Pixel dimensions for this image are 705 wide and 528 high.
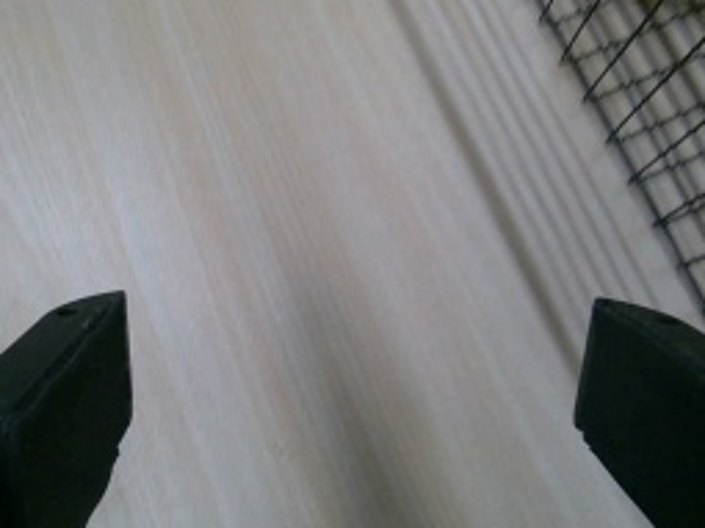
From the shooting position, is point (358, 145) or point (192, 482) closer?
point (192, 482)

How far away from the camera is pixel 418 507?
155 mm

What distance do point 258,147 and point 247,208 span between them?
19 millimetres

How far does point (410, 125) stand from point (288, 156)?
3.6cm

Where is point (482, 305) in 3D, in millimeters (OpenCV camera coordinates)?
(35, 11, 166)

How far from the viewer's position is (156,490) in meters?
0.155

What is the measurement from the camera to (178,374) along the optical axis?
161mm

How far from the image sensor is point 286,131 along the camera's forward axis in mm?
177

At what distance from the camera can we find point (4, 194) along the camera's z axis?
0.172m

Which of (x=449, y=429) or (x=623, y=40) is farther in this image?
(x=623, y=40)

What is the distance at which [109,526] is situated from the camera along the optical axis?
0.152m

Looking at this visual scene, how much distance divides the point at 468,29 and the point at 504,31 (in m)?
0.010

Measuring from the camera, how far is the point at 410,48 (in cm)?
18.3

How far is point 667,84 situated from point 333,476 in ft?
0.472

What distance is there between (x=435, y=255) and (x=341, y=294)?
0.092 ft

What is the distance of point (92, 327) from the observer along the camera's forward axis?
80mm

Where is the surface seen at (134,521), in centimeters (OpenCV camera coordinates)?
(-5.8, 6.8, 15.3)

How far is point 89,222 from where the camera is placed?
171 millimetres

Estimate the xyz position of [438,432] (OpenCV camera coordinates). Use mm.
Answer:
(22, 44, 159)
